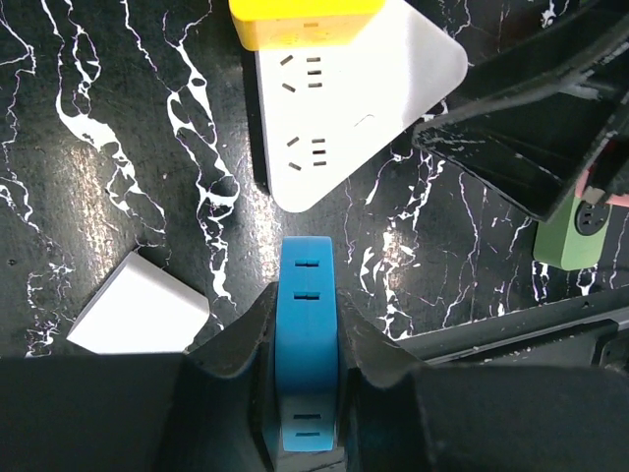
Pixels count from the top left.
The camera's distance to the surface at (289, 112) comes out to 206 mm.
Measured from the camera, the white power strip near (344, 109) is 210 mm away.
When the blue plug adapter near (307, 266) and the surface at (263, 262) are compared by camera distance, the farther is the surface at (263, 262).
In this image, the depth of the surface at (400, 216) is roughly 285 mm.
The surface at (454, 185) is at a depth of 292 mm.
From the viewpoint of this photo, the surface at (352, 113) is 212 mm away.
